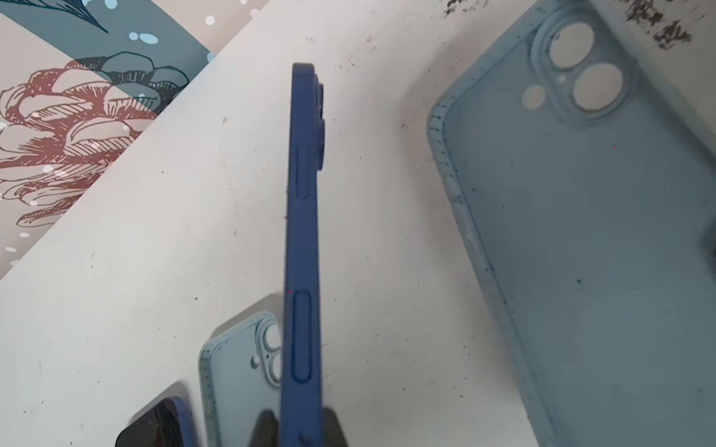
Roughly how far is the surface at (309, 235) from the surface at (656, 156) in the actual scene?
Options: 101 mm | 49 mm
101 mm
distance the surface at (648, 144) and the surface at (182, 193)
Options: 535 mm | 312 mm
312 mm
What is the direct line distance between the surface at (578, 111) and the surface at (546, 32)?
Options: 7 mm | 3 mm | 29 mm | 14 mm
29 mm
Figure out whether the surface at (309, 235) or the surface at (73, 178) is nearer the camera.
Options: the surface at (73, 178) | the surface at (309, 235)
the surface at (309, 235)
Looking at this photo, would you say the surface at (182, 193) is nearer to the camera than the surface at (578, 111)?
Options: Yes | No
No
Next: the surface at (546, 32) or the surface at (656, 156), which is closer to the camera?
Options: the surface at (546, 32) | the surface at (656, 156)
the surface at (656, 156)
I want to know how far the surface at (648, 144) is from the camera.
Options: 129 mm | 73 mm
129 mm
